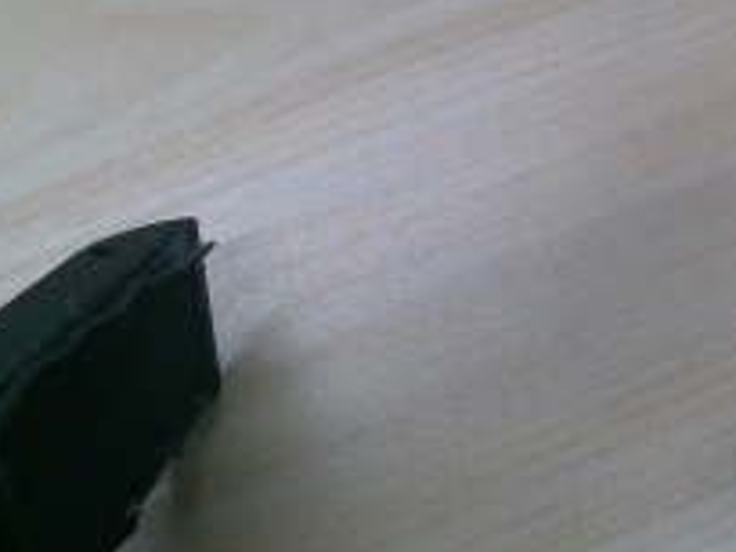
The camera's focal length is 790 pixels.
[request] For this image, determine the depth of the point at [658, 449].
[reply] 9.1 centimetres
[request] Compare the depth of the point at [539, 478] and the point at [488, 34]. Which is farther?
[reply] the point at [488, 34]
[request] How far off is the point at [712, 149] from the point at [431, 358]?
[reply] 5.0 centimetres
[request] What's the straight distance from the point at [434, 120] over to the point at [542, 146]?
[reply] 1.6 centimetres
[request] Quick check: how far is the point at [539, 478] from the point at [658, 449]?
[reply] 1.5 centimetres
